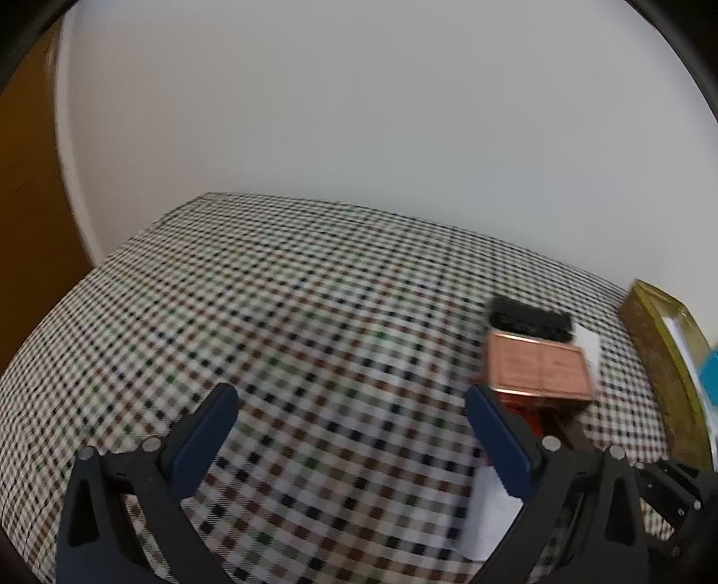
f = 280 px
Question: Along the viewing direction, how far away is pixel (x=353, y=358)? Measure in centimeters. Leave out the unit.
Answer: 18.7

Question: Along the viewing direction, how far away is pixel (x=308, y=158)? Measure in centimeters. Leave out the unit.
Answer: 35.2

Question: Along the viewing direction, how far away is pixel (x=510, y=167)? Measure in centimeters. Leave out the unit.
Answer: 27.2

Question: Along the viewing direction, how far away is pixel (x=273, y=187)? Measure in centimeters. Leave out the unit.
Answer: 39.7

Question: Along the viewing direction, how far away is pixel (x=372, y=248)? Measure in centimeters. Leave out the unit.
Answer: 29.5

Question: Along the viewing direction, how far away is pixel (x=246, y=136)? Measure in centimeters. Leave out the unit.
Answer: 34.9

